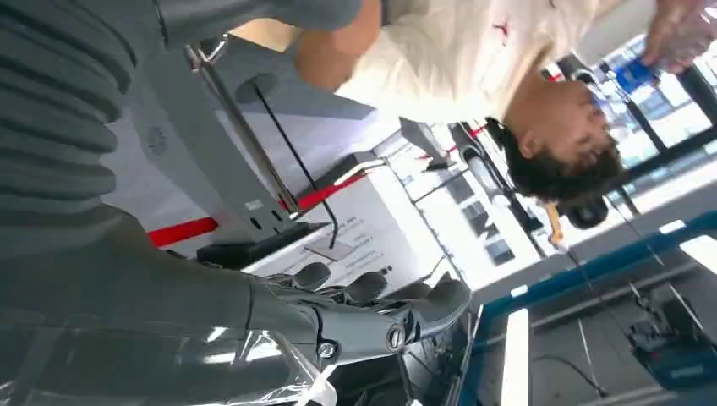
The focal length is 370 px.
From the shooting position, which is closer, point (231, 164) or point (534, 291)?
point (231, 164)

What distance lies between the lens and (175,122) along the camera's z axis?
112.7cm

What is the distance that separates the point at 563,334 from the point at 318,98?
10.742 ft

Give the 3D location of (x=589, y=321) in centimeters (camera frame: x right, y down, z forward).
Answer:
(225.6, 114.2, 355.1)

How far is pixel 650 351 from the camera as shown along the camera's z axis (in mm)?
1596

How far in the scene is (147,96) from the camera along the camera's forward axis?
1.147 metres

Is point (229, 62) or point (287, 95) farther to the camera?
point (287, 95)

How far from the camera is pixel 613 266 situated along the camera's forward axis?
340.6cm

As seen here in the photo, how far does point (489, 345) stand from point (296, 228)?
3.387m

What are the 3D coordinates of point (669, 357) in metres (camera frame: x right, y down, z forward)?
(1.301, 0.639, 1.522)

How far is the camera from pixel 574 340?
11.378 feet

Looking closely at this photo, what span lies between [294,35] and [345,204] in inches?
184.35

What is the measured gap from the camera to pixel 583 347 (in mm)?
3315

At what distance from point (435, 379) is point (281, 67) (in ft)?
8.198

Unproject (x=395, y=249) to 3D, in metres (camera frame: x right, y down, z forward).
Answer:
(0.513, 0.626, 5.235)

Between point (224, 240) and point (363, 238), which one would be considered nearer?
point (224, 240)

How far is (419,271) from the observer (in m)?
5.179

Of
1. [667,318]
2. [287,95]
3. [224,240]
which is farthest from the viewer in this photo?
[287,95]

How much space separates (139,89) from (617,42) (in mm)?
2727

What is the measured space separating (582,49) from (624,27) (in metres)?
0.253

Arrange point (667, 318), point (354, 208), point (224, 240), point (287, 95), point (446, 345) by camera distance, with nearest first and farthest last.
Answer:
point (224, 240) < point (667, 318) < point (287, 95) < point (446, 345) < point (354, 208)

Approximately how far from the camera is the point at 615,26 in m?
2.316

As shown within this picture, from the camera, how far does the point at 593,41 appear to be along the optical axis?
2.368 m
